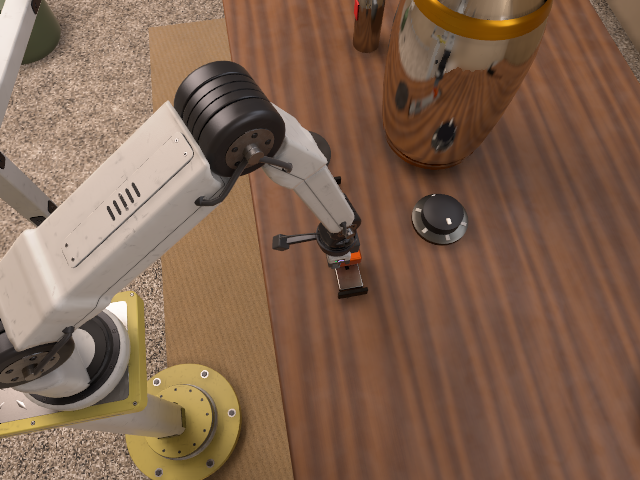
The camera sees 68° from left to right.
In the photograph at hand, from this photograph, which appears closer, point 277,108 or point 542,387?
point 277,108

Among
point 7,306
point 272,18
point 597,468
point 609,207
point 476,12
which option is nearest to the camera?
point 7,306

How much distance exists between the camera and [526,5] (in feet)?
2.286

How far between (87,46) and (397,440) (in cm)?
222.9

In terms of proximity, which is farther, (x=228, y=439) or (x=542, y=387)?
(x=228, y=439)

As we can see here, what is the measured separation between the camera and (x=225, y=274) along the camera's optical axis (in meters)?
1.745

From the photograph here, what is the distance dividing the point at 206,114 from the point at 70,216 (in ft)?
0.546

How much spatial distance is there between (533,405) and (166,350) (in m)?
1.196

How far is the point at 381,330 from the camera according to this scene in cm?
92.0

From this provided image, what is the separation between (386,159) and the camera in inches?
42.69

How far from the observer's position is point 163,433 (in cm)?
128.1

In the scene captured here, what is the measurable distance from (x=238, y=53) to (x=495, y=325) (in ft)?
2.943

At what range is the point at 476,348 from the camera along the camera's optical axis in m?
0.907

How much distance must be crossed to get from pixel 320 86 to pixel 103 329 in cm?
80.0

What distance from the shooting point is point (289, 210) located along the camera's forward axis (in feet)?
3.371

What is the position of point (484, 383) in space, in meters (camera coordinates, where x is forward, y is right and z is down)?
(0.881, 0.306, 0.267)

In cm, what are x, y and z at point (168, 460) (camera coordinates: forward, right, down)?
(145.0, -46.4, 67.5)

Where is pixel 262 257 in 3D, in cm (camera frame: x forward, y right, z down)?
(98.3, -11.9, 3.6)

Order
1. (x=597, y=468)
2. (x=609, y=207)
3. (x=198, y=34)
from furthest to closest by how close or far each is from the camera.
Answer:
(x=198, y=34) > (x=609, y=207) > (x=597, y=468)

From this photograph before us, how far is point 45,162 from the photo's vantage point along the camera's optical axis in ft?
6.383

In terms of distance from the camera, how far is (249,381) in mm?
1588

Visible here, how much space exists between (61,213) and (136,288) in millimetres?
1373

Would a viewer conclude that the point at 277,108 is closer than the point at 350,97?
Yes
